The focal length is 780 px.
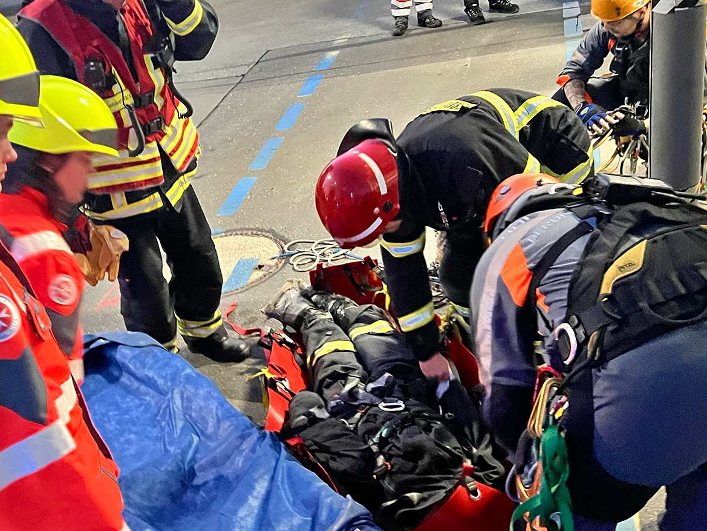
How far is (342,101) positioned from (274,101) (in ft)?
2.54

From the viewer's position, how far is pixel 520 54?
24.0ft

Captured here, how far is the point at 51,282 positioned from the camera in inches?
73.9

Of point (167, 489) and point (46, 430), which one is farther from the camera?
point (167, 489)

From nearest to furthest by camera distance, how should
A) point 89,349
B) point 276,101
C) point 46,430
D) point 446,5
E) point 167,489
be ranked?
point 46,430
point 167,489
point 89,349
point 276,101
point 446,5

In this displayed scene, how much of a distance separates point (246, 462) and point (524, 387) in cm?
95

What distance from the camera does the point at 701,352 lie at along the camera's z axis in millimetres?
1568

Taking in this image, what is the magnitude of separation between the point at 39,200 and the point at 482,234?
5.52 ft

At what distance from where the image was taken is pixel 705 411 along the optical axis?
1597 millimetres

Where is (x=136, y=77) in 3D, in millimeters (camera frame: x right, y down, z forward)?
(-903, -784, 3207)

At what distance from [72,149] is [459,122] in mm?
1322

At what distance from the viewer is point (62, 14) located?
2988 millimetres

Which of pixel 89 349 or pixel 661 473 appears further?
pixel 89 349

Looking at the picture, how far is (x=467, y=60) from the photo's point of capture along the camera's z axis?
744 centimetres

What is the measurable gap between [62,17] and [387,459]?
81.6 inches

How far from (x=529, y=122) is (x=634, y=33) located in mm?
2130

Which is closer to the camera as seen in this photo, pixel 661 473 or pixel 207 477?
pixel 661 473

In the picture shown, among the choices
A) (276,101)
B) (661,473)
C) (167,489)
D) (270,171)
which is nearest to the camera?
(661,473)

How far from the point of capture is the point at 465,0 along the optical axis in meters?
8.74

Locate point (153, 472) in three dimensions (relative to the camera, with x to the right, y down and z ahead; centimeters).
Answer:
(-63, 65, 242)

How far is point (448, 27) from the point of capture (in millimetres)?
8697

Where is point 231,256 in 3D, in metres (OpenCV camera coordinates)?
(-0.78, -0.06, 4.93)

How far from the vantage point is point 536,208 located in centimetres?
193
